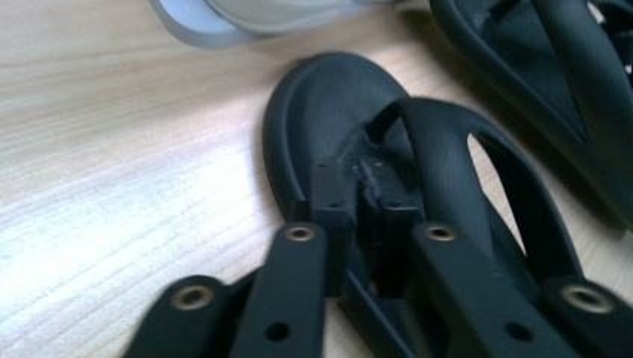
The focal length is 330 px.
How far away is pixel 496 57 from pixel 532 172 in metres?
0.105

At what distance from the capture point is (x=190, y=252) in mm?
142

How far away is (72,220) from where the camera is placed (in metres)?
0.130

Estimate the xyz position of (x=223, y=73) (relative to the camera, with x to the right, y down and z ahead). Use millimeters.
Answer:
(-52, -59, 180)

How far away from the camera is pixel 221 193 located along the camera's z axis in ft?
0.514

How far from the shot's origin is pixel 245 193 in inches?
6.35

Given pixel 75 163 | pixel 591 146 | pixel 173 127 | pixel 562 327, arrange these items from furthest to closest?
pixel 591 146, pixel 173 127, pixel 75 163, pixel 562 327

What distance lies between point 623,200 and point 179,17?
316 mm

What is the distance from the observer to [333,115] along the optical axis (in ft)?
0.598

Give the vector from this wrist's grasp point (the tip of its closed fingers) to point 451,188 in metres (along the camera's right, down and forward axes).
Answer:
(0.040, 0.002, 0.008)

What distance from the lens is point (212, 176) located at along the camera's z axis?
0.518 feet

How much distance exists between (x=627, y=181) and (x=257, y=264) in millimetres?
256

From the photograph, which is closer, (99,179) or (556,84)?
(99,179)

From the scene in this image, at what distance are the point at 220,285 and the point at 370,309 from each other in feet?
0.290

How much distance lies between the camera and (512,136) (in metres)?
0.261

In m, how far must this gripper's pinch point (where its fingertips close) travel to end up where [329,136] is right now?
0.070

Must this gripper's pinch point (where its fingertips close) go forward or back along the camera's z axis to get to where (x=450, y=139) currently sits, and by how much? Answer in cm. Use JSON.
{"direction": "forward", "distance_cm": 2.1}

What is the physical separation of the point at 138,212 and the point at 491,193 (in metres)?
0.219

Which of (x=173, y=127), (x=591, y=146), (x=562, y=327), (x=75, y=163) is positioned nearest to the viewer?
(x=562, y=327)

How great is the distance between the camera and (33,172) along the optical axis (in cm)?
13.1

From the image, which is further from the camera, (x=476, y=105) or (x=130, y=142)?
(x=476, y=105)

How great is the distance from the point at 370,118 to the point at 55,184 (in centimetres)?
15.6

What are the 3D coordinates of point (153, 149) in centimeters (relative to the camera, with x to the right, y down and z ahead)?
(-7.7, -1.4, 15.2)

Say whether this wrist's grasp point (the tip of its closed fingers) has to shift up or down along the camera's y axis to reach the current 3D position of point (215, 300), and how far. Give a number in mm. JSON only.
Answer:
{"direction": "down", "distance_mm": 20}

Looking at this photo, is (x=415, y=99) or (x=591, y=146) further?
(x=591, y=146)

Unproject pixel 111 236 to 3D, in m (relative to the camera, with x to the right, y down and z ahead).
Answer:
(-0.085, 0.024, 0.133)

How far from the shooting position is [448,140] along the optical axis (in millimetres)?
132
